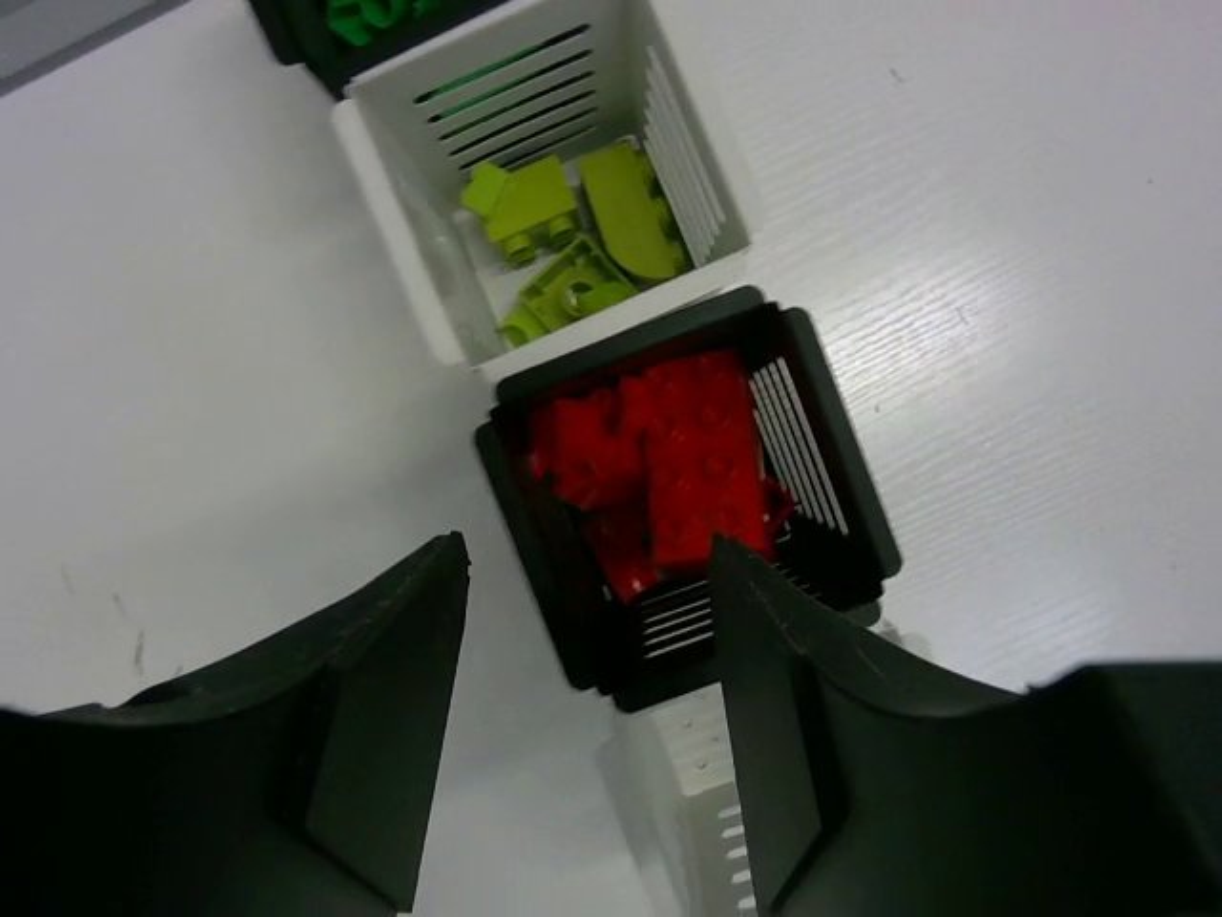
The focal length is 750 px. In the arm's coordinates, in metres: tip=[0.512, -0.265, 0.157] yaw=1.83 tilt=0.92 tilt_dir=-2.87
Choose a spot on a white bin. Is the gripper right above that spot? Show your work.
White bin: pixel (566, 77)
Where the gripper would land: (603, 525)
Error right in the image ≈ -0.007 m
Error up in the image ≈ 0.132 m
Image right, in the arm's axes = (cos(yaw), sin(yaw)) = (cos(1.83), sin(1.83)) = (-0.256, 0.967)
Image up, in the arm's axes = (-sin(yaw), cos(yaw)) = (-0.967, -0.256)
Move = error right * image right + error up * image up = -0.007 * (-0.256, 0.967) + 0.132 * (-0.967, -0.256) = (-0.126, -0.041) m
New position = tip + move = (0.512, -0.265) + (-0.126, -0.041) = (0.386, -0.306) m
Distance to move = sqrt((-0.126)^2 + (-0.041)^2) = 0.133 m
Lined up (within 0.02 m)? 0.133 >= 0.02, so no
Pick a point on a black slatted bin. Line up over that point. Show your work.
Black slatted bin: pixel (642, 650)
Where the gripper would land: (603, 525)
Error right in the image ≈ 0.013 m
Error up in the image ≈ -0.030 m
Image right, in the arm's axes = (cos(yaw), sin(yaw)) = (cos(1.83), sin(1.83)) = (-0.256, 0.967)
Image up, in the arm's axes = (-sin(yaw), cos(yaw)) = (-0.967, -0.256)
Move = error right * image right + error up * image up = 0.013 * (-0.256, 0.967) + (-0.030) * (-0.967, -0.256) = (0.026, 0.020) m
New position = tip + move = (0.512, -0.265) + (0.026, 0.020) = (0.538, -0.245) m
Distance to move = sqrt(0.026^2 + 0.020^2) = 0.033 m
Lined up before the move (within 0.02 m)? 0.033 >= 0.02, so no
